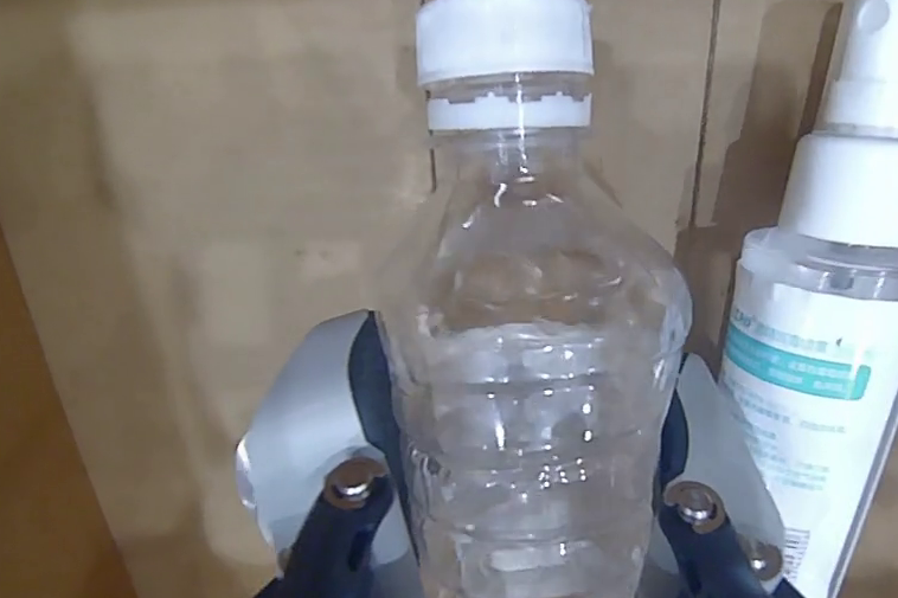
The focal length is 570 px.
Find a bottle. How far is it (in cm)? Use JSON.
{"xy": [537, 322], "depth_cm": 9.2}
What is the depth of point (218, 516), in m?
0.19
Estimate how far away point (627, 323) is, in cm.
9.8
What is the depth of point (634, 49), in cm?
12.6
